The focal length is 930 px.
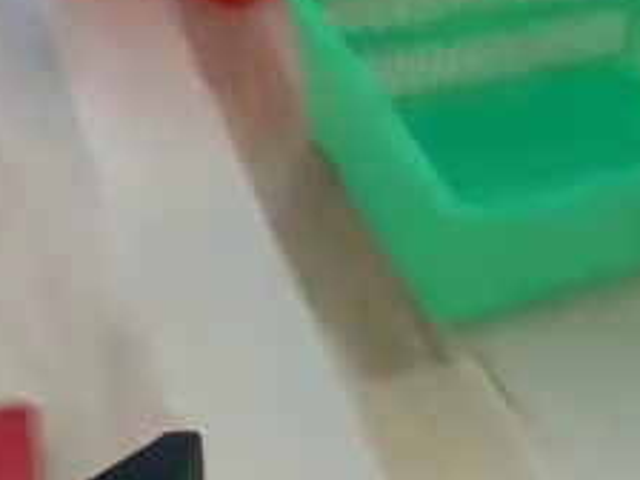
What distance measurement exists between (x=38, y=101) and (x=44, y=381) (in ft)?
0.365

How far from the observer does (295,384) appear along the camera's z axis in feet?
0.780

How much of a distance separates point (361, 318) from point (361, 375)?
0.020 meters

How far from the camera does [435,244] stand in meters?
0.230

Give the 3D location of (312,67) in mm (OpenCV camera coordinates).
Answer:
(-2, -48, 266)

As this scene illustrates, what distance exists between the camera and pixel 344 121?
263 mm

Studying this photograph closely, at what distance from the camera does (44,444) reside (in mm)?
219

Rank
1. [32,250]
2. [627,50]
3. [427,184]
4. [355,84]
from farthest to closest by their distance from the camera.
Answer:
[627,50] → [32,250] → [355,84] → [427,184]

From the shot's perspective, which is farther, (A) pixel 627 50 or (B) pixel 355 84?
(A) pixel 627 50

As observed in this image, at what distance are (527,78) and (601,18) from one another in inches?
1.32

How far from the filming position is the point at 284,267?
26.5cm

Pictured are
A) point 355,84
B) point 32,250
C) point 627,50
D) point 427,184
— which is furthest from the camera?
point 627,50

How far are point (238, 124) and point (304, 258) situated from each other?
0.061 metres

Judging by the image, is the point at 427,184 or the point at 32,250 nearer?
the point at 427,184

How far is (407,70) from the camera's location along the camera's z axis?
296 millimetres

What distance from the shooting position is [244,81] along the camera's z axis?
322 millimetres

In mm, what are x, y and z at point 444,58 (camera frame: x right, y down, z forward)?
(40, -57, 301)

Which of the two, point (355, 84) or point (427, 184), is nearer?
point (427, 184)

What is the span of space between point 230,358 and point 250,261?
0.115ft

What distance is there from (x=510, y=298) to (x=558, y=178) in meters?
0.064

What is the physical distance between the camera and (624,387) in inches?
9.65

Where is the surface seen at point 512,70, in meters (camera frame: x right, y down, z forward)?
(0.065, -0.056, 0.315)

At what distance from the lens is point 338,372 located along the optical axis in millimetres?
241
